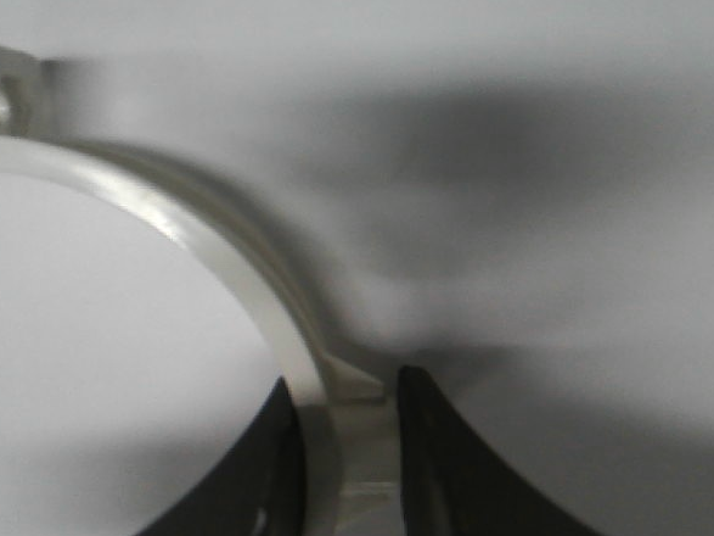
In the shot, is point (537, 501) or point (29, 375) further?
point (29, 375)

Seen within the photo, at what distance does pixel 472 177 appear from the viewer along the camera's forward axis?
119 mm

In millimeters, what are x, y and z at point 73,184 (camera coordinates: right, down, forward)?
(-48, -14, 100)

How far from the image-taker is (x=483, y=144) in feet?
0.387

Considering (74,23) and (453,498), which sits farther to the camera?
(74,23)

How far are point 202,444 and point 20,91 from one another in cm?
7.7

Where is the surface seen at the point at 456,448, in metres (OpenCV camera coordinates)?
(0.014, 0.025, 0.085)

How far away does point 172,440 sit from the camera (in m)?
0.127

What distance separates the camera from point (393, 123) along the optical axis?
11.7 centimetres

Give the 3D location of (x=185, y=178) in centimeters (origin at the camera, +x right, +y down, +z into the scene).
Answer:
(-3.4, -1.8, 11.7)

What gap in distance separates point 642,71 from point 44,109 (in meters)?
0.115

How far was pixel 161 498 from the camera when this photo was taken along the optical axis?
12.9cm

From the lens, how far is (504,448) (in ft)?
0.416

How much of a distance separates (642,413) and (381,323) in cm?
5.7

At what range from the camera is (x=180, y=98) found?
116 mm

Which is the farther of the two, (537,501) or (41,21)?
(41,21)

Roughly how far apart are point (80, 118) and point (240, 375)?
2.37 inches

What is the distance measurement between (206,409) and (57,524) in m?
0.042

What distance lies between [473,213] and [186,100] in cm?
6.1

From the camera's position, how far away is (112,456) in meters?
0.128

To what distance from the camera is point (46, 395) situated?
0.413ft
